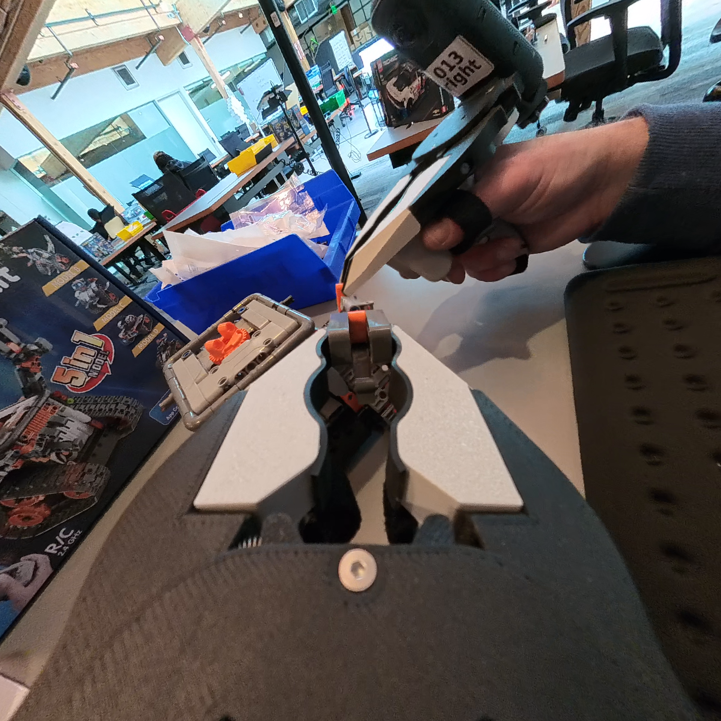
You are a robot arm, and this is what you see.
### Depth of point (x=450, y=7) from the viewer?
about 164 millimetres

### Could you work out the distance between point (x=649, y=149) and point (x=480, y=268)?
about 105 millimetres

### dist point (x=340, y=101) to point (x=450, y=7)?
about 4085 millimetres

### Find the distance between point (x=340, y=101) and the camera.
about 3288 millimetres

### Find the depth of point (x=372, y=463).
about 225 millimetres

